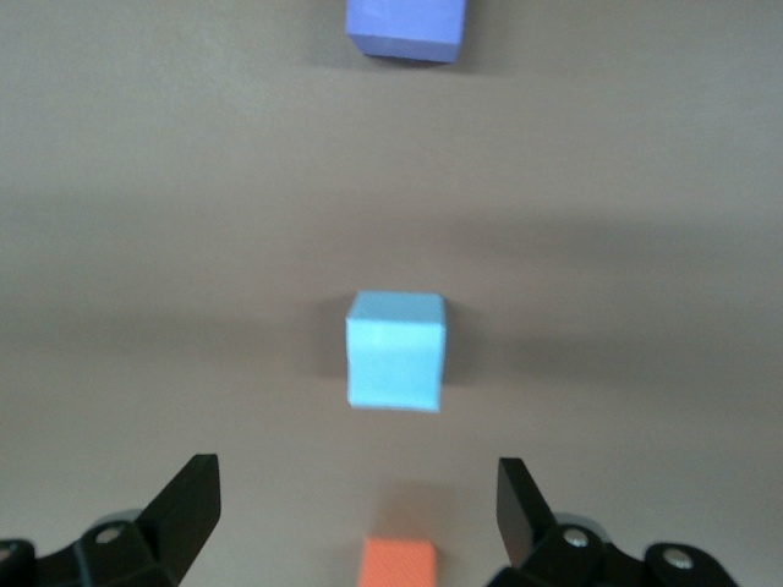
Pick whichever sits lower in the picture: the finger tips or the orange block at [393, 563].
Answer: the orange block at [393, 563]
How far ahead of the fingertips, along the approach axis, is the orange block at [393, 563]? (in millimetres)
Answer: 219
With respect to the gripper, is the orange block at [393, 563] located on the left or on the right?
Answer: right
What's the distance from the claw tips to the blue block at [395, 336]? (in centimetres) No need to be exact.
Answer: 14
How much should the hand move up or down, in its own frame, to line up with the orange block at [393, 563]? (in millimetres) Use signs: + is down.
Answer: 197
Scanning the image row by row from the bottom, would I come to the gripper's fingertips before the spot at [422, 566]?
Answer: no
